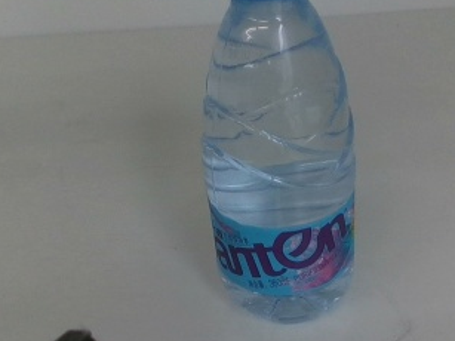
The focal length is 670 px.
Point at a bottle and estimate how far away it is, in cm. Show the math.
Position in the image: (277, 114)
Edges: (205, 126), (351, 126)
Size in the image = 351 − 205 = 146 px
Real size ≈ 6.0 cm
Depth = focal length × real size ÷ size in the image = 670 × 6.0 ÷ 146 = 27.5 cm
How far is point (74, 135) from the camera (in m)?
0.480
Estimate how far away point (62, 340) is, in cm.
11.1
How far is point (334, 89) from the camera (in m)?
0.261
